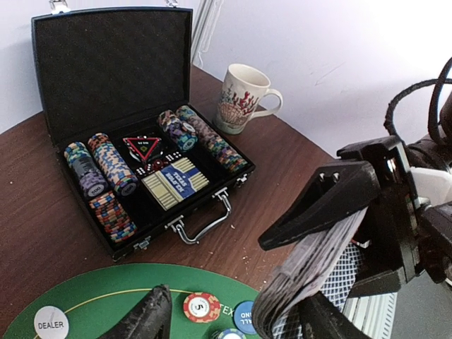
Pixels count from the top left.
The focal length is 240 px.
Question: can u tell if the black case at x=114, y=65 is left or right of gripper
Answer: left

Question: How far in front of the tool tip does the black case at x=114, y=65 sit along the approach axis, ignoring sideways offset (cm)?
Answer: 31 cm

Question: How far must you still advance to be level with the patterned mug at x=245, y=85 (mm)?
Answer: 398 mm

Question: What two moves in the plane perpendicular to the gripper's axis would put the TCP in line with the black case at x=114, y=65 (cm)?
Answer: 20 cm to the left, then 11 cm up

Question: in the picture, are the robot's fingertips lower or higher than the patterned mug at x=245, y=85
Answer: lower

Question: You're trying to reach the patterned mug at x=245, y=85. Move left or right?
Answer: right

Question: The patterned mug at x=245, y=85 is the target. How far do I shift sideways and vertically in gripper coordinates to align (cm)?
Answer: 2 cm to the right, then 6 cm up

